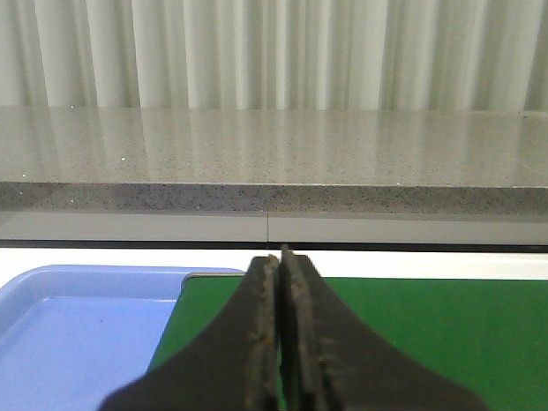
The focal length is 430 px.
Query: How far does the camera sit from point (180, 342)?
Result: 0.321 meters
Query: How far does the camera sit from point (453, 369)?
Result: 0.295 meters
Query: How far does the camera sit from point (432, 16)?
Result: 0.984 meters
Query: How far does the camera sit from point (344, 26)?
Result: 1.040 meters
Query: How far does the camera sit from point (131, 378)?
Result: 0.385 meters
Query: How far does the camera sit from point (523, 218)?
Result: 0.571 meters
